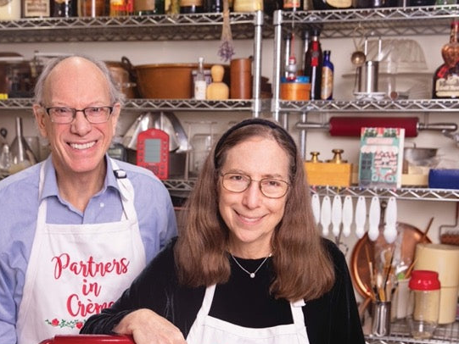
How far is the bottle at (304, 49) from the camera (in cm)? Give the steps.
Edges: (306, 29), (302, 73)
Real size ≈ 16.4 cm
Size in the image = sqrt((306 - 302)^2 + (73 - 29)^2) = 44 px
Focal length ≈ 760 px
Depth = focal length * real size / size in the image = 760 * 16.4 / 44 = 283.3 cm
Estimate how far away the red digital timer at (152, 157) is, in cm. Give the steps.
Edges: (159, 129), (158, 178)
Real size ≈ 18.4 cm
Size in the image = sqrt((159 - 158)^2 + (178 - 129)^2) = 49 px
Depth = focal length * real size / size in the image = 760 * 18.4 / 49 = 285.4 cm
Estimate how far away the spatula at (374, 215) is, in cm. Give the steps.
Edges: (375, 195), (373, 240)
Real size ≈ 15.7 cm
Size in the image = sqrt((375 - 373)^2 + (240 - 195)^2) = 45 px
Depth = focal length * real size / size in the image = 760 * 15.7 / 45 = 265.2 cm
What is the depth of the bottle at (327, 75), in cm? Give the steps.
Edges: (328, 50), (326, 100)
Real size ≈ 17.9 cm
Size in the image = sqrt((328 - 326)^2 + (100 - 50)^2) = 50 px
Depth = focal length * real size / size in the image = 760 * 17.9 / 50 = 272.1 cm
